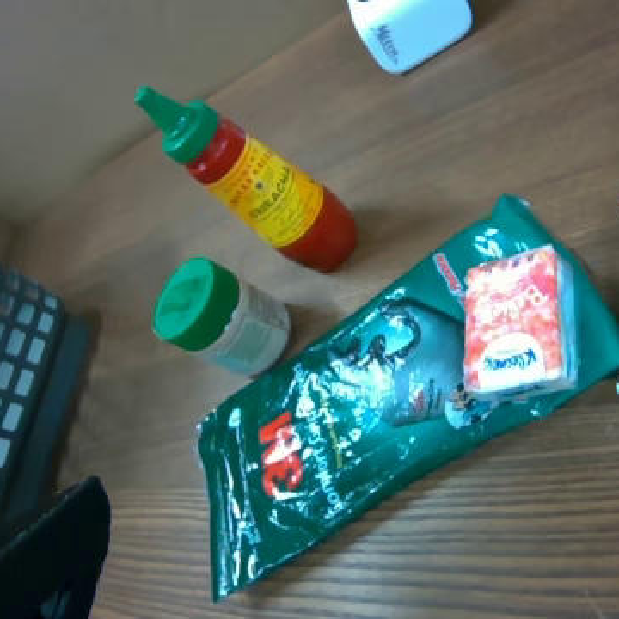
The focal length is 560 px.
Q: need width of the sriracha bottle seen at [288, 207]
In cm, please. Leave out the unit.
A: 4.6
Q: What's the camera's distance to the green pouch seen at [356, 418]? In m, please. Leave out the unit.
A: 0.349
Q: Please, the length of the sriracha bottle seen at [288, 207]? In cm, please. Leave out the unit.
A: 18.0
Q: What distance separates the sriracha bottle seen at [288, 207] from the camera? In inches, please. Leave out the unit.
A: 15.2
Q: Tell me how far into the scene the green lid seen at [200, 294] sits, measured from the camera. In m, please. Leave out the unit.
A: 0.383
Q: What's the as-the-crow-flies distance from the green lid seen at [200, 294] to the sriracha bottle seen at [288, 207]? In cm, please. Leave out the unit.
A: 8.5
